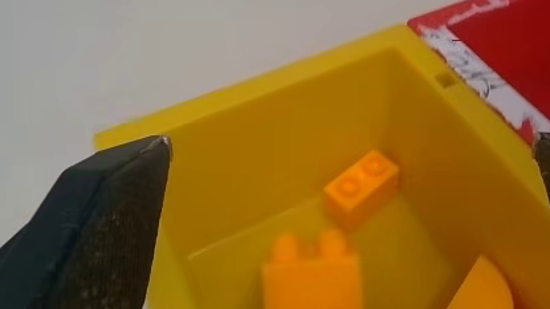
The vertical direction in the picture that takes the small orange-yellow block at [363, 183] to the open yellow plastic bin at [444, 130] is up.
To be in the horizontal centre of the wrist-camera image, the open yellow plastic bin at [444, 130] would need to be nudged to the left.
